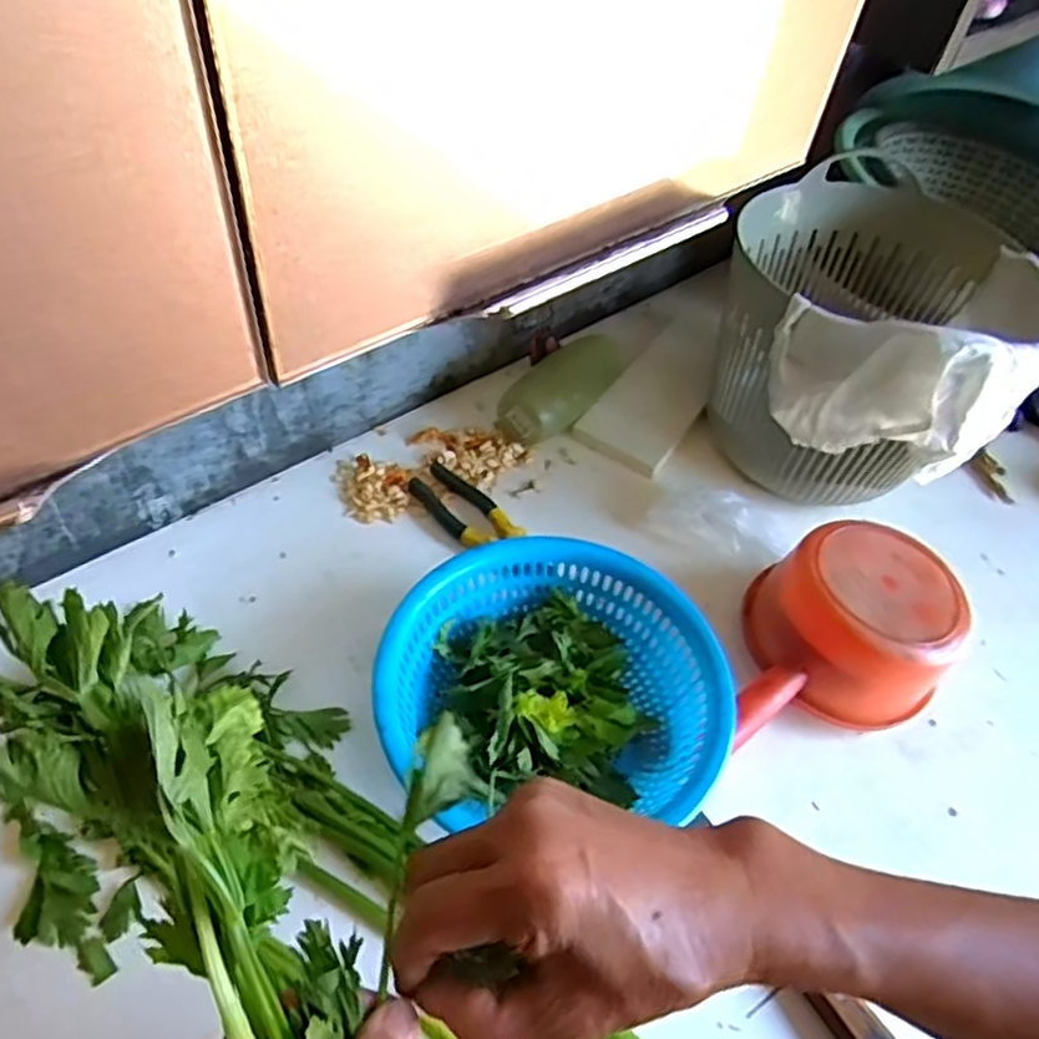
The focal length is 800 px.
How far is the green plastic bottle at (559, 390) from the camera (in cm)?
86.3
